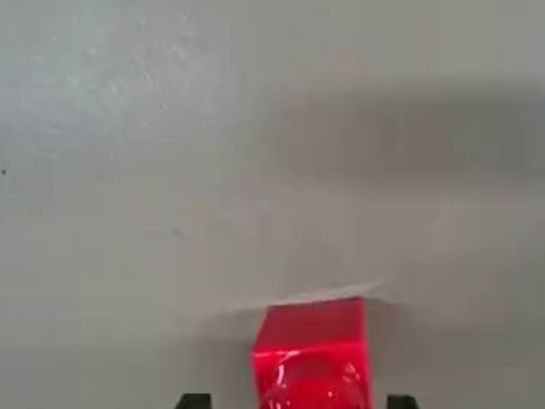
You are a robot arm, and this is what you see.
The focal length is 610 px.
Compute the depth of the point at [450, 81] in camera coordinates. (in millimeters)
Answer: 181
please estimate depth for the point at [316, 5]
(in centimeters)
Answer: 18.2
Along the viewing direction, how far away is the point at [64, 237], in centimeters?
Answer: 20.1
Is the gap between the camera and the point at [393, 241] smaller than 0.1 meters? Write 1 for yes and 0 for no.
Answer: 0
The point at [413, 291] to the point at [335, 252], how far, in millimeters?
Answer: 29
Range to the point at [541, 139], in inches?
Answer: 7.1
